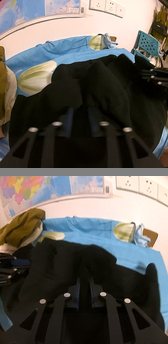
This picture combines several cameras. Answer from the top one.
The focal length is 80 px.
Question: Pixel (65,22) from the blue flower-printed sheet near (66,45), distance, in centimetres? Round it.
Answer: 9 cm

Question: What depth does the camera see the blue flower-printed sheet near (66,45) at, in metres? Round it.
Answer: 0.27 m

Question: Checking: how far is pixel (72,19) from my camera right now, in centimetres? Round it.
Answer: 22 cm

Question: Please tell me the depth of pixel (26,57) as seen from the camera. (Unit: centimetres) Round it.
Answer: 20 cm

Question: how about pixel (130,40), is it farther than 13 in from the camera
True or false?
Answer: True

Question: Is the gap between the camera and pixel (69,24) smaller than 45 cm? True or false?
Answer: True

